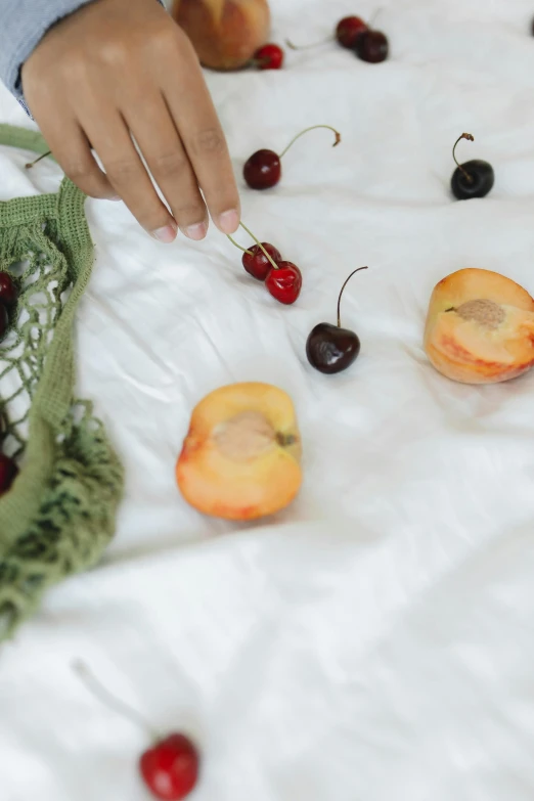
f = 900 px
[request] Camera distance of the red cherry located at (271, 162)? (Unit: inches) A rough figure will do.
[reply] Roughly 20 inches from the viewpoint.
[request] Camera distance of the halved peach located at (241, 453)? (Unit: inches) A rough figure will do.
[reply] Roughly 15 inches from the viewpoint.
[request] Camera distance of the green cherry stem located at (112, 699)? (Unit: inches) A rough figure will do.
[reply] Roughly 13 inches from the viewpoint.
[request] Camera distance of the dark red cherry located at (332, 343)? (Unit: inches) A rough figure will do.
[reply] Roughly 16 inches from the viewpoint.
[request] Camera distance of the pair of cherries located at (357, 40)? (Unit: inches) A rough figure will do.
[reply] Roughly 24 inches from the viewpoint.
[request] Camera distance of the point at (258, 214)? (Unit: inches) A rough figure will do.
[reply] Roughly 19 inches from the viewpoint.
